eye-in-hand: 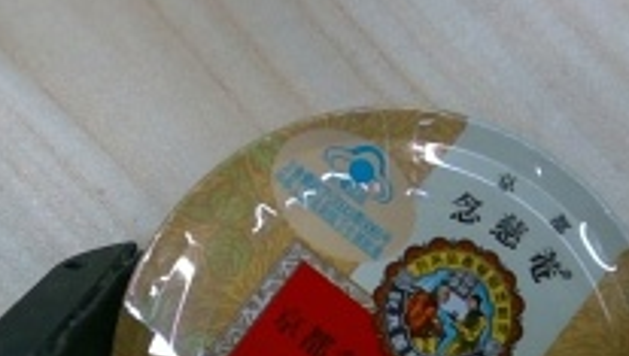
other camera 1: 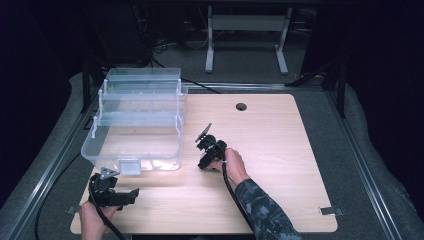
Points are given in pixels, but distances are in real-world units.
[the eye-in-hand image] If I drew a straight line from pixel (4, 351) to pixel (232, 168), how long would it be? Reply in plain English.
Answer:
The 3D distance between pixel (4, 351) and pixel (232, 168) comes to 2.9 centimeters.
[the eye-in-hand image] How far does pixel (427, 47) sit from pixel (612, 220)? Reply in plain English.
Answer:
A straight line from pixel (612, 220) to pixel (427, 47) would be 4.6 centimeters long.
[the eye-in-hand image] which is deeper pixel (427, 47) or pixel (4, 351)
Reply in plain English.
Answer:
From the camera's viewpoint, the farther of pixel (427, 47) and pixel (4, 351) is pixel (427, 47).
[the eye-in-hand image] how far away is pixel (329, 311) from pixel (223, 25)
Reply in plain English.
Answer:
The Euclidean distance from pixel (223, 25) to pixel (329, 311) measures 5.7 centimeters.
